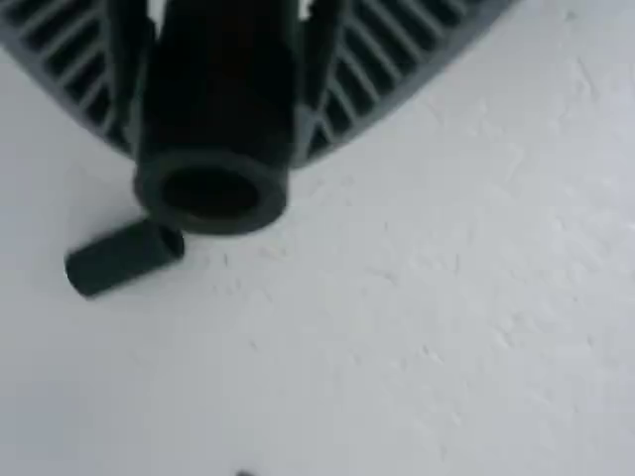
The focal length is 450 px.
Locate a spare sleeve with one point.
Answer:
(124, 258)

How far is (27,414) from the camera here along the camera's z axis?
0.244 m

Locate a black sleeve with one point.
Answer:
[213,149]
